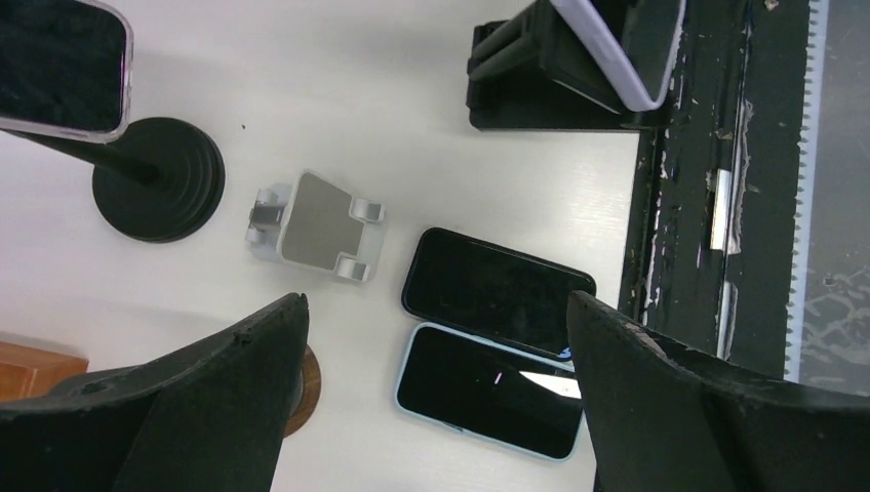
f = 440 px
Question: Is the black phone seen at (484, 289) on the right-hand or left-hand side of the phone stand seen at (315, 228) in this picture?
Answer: Right

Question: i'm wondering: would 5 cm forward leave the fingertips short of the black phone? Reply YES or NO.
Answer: YES

